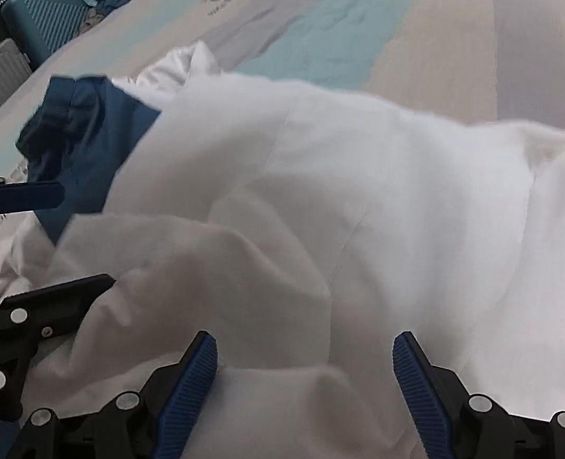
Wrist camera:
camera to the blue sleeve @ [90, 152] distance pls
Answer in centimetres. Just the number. 22.8
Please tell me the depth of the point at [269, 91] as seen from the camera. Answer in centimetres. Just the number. 20.9
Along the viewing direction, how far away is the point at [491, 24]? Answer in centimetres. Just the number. 35.1
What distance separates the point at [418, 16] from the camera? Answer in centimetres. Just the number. 37.8
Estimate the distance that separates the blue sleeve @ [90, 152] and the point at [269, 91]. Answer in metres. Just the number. 0.152
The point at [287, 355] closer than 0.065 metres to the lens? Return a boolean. false
